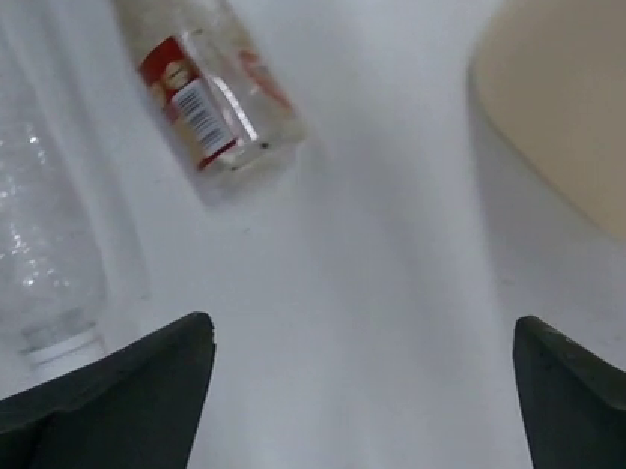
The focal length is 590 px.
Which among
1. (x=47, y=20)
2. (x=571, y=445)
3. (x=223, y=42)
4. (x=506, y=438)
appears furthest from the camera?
(x=506, y=438)

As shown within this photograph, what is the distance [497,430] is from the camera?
0.35 m

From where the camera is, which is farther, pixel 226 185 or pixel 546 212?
pixel 546 212

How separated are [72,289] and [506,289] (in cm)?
23.9

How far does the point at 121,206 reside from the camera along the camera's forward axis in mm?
314

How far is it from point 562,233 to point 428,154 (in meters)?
0.10

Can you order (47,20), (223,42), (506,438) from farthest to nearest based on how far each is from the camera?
1. (506,438)
2. (47,20)
3. (223,42)

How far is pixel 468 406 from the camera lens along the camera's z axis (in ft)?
1.13

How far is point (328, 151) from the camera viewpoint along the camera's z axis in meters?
0.34

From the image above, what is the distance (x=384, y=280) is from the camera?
33.8 cm

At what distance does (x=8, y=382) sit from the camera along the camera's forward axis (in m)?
0.30

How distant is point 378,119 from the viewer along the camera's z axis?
34.1 cm

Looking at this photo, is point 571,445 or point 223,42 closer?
point 571,445

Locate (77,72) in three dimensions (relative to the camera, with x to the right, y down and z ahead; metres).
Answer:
(-0.117, -0.081, 0.313)

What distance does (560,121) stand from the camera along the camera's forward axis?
0.958 ft

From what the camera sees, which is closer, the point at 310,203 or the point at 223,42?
the point at 223,42

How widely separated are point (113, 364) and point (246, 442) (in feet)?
0.74

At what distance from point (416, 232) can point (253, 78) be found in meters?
0.13

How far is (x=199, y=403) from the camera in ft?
0.45

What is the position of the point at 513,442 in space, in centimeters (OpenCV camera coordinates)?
(12.4, 12.9, 34.9)

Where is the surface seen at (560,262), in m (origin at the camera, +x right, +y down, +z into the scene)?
(0.157, 0.018, 0.360)

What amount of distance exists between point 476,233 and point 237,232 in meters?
0.14

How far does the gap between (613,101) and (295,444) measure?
23.7 cm
